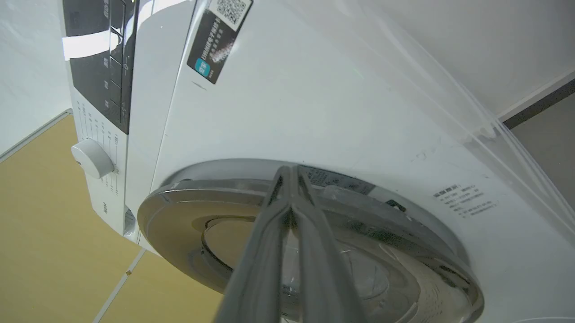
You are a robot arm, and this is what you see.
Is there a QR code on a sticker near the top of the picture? Yes, there is a QR code on a sticker there.
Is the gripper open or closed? Closed
which is deeper the white knob at pixel column 92, row 158 or the spot at pixel column 489, row 273
Reply in plain English. The white knob at pixel column 92, row 158 is further.
Need depth of the spot at pixel column 351, row 211 from the camera. Reply in plain English. I'd estimate 186 millimeters.
Depth reading at the spot at pixel column 444, row 274? Reply in plain English. The spot at pixel column 444, row 274 sits about 210 millimeters away.
what is distance of the spot at pixel column 446, row 212 to the camera
Reply in plain English. About 203 millimeters from the camera.
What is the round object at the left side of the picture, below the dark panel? It is a white control knob.
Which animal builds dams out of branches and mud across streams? The beaver
